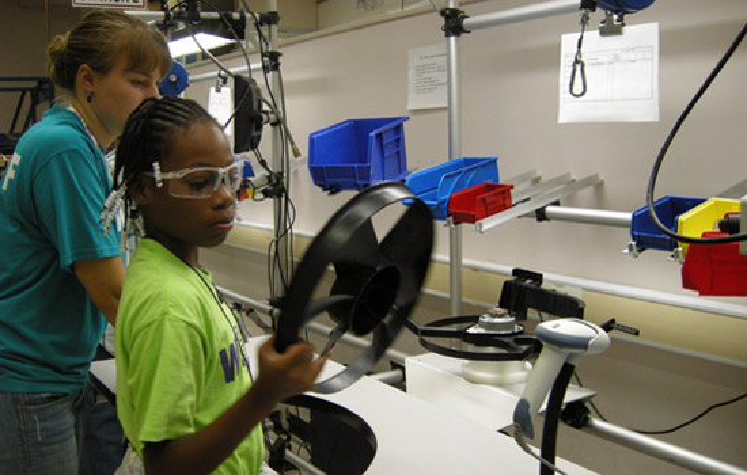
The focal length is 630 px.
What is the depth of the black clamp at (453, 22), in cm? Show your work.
Edges: (455, 7), (455, 37)
True size ≈ 8.0 cm
Size in the image = 37 − 7 = 30 px
Depth = focal length × true size / size in the image = 630 × 8.0 / 30 = 168.0 cm
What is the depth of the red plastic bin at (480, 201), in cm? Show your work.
Edges: (447, 211), (513, 187)
True size ≈ 15.8 cm
Size in the image = √((513 − 447)² + (211 − 187)²) = 70 px
Depth = focal length × true size / size in the image = 630 × 15.8 / 70 = 142.2 cm
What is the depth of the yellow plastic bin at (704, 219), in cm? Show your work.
Edges: (679, 234), (739, 198)
True size ≈ 10.8 cm
Size in the image = √((739 − 679)² + (234 − 198)²) = 70 px
Depth = focal length × true size / size in the image = 630 × 10.8 / 70 = 97.2 cm
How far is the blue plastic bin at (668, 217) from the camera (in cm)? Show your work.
Edges: (637, 251), (706, 199)
True size ≈ 15.6 cm
Size in the image = √((706 − 637)² + (251 − 199)²) = 86 px
Depth = focal length × true size / size in the image = 630 × 15.6 / 86 = 114.3 cm
